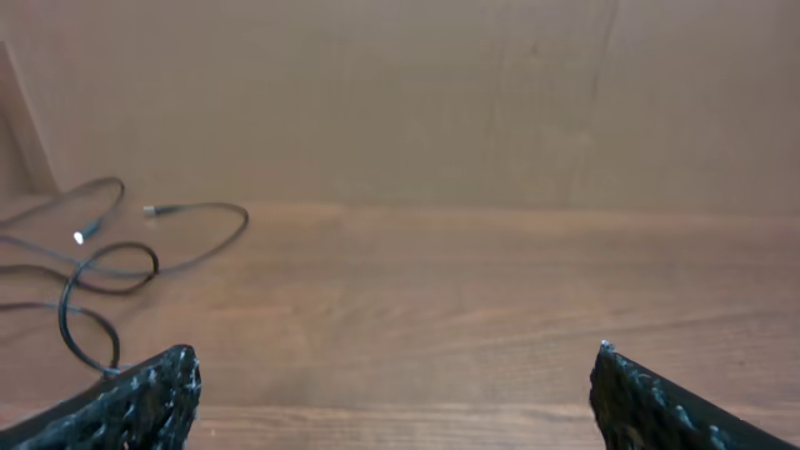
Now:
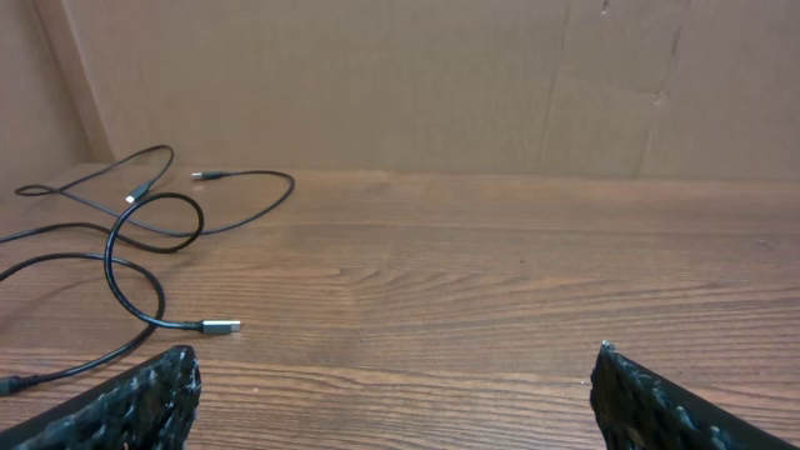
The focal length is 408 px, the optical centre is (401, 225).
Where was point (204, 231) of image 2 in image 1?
[160, 271]
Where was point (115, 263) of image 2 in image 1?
[67, 306]
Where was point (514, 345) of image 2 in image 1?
[449, 376]
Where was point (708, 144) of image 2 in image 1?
[624, 179]
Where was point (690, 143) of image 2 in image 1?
[609, 177]
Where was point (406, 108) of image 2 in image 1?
[356, 145]
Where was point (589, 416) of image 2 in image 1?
[510, 439]
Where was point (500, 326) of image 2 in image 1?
[438, 359]
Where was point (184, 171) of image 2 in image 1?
[135, 205]
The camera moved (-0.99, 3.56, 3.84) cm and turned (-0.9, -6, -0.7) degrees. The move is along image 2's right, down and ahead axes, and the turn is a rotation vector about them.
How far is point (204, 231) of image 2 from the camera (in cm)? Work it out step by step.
In image 1: (160, 271)
Lens distortion: small
Without the rotation = (160, 271) rotated by (0.9, 6, 0.7) degrees = (214, 260)
Parallax in y = 260 - 231 = 29 px
Pixels from centre = 260 - 225 = 35 px
Depth = (focal length × move down - pixels from centre × move ahead) / parallax = (408 × 3.56 - 35 × 3.84) / 29 = (1452.48 - 134.4) / 29 = 1318.08 / 29 = 45.5 cm
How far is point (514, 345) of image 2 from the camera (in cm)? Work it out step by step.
In image 1: (449, 376)
Lens distortion: small
Without the rotation = (449, 376) rotated by (0.9, 6, 0.7) degrees = (491, 372)
Parallax in y = 372 - 345 = 27 px
Pixels from centre = 372 - 225 = 147 px
Depth = (focal length × move down - pixels from centre × move ahead) / parallax = (408 × 3.56 - 147 × 3.84) / 27 = (1452.48 - 564.48) / 27 = 888 / 27 = 32.9 cm
